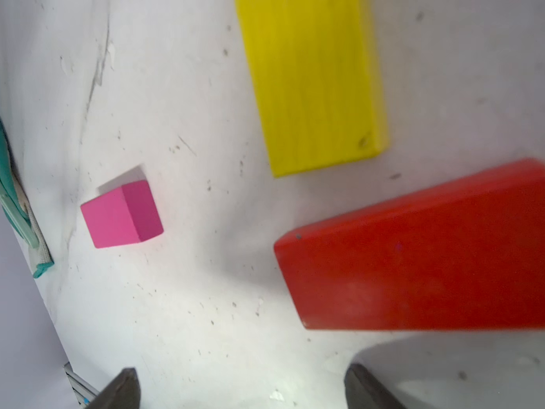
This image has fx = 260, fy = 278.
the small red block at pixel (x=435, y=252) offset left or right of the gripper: right 45mm
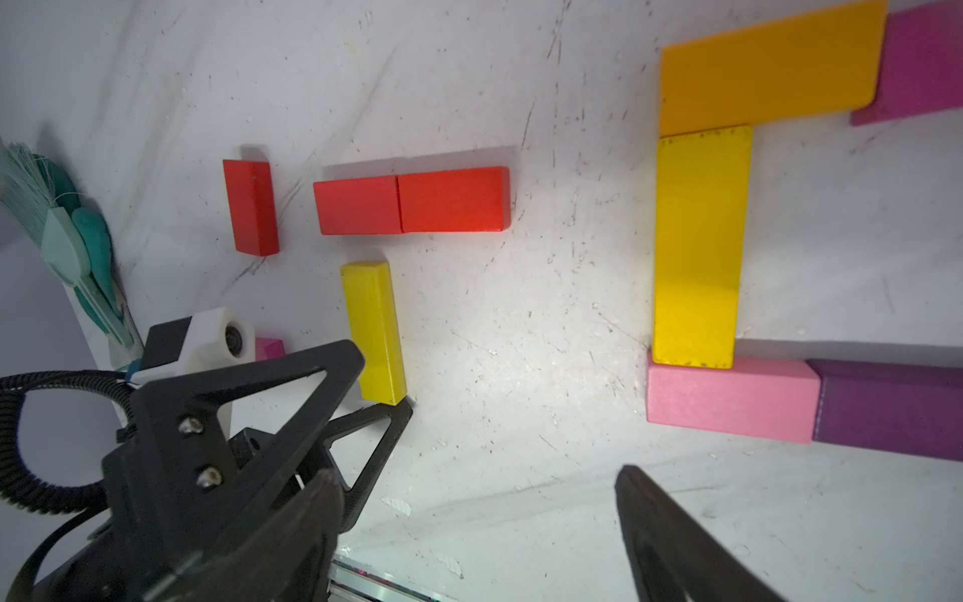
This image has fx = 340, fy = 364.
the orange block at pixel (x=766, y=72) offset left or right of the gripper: right 98mm
